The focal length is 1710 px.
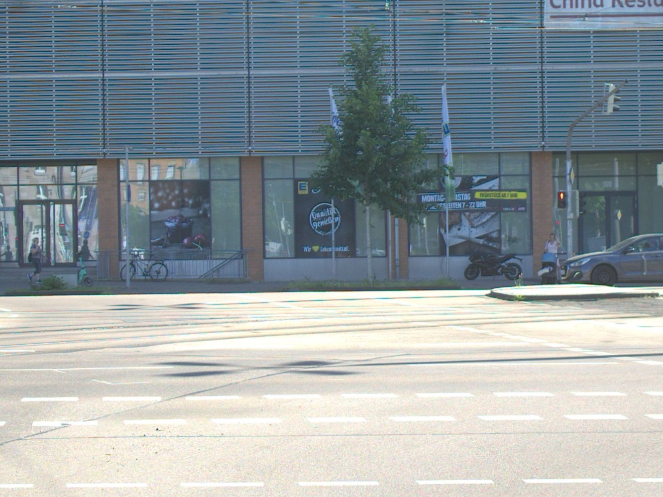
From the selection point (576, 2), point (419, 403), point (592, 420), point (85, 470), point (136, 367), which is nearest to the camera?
point (85, 470)

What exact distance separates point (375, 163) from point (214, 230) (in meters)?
11.5

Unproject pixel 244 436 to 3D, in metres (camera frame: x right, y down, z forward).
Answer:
(-0.64, 1.36, 12.45)

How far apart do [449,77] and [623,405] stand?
48.4 metres

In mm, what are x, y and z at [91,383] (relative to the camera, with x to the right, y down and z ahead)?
(-2285, 1283, 16240)

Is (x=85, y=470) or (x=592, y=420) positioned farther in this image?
(x=592, y=420)

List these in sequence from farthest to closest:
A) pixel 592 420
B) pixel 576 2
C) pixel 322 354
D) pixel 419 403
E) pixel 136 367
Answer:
1. pixel 576 2
2. pixel 322 354
3. pixel 136 367
4. pixel 419 403
5. pixel 592 420

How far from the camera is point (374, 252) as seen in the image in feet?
207

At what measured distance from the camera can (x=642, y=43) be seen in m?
62.1

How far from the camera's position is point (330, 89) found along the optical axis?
6263 centimetres

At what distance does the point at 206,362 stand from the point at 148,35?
45.0 meters

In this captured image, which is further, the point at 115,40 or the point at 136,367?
the point at 115,40

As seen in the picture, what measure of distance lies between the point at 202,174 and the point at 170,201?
5.04 feet

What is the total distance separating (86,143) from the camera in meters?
63.0

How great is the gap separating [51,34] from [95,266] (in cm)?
878

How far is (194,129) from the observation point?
206ft

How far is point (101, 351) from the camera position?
812 inches

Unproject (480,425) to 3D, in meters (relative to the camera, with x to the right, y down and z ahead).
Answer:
(1.15, 1.35, 13.16)

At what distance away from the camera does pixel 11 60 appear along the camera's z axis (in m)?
63.3

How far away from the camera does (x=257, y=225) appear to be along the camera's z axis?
63.3m

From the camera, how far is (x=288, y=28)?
2462 inches

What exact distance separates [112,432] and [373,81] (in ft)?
139

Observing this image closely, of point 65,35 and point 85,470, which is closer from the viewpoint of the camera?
point 85,470
